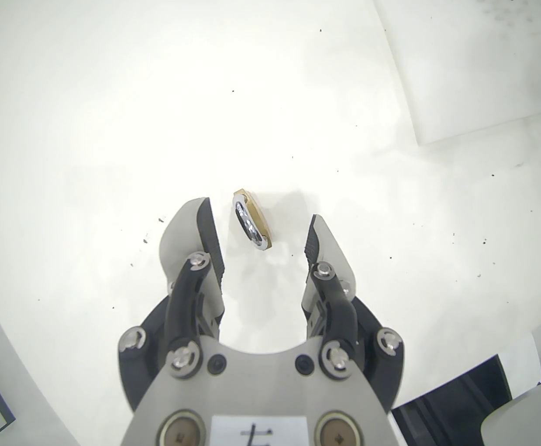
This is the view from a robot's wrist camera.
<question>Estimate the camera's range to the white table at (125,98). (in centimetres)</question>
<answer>roughly 17.2 cm</answer>
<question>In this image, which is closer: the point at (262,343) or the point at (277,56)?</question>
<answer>the point at (277,56)</answer>
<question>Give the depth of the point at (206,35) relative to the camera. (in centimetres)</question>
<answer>roughly 16.5 cm</answer>
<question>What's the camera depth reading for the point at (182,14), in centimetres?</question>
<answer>roughly 16.4 cm</answer>
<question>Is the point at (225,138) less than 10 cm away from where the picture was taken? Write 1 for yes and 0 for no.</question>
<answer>0</answer>
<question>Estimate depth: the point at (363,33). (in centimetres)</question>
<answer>roughly 16.1 cm</answer>
